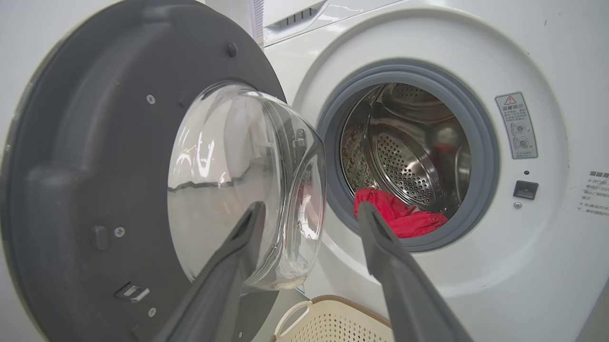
- lens-to-spot at [132, 156] distance: 16.7 cm
- steel drum position in the image: [408, 157]
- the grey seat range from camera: No grey seat in this image
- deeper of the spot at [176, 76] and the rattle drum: Not in the image
